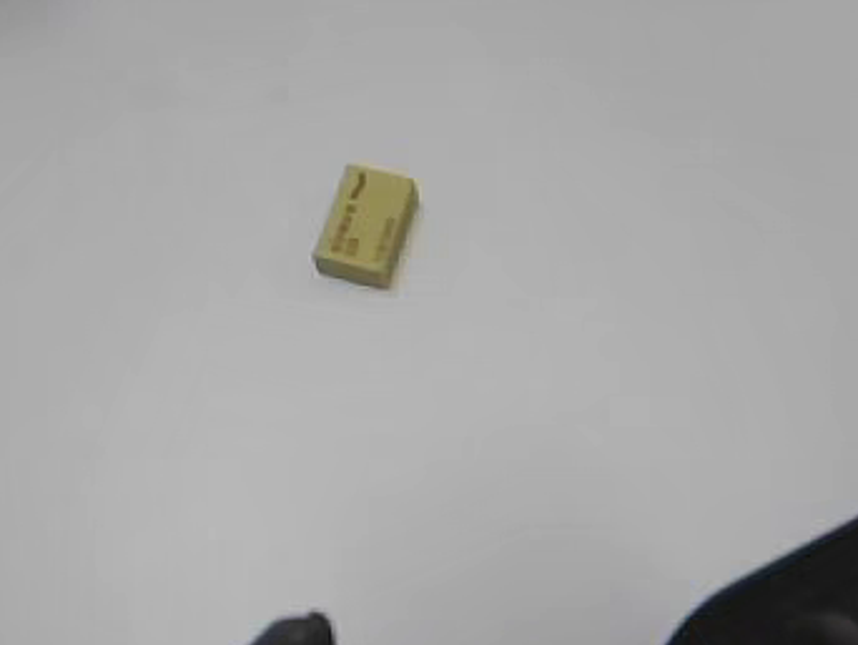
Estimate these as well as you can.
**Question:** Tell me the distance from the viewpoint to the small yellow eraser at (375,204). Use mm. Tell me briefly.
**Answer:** The small yellow eraser at (375,204) is at a depth of 354 millimeters.

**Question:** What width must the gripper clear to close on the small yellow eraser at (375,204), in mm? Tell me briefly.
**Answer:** The real width of the small yellow eraser at (375,204) is roughly 22 millimeters.

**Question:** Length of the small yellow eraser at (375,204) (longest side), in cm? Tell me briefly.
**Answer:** The longest visible dimension of the small yellow eraser at (375,204) is 3.5 centimeters.

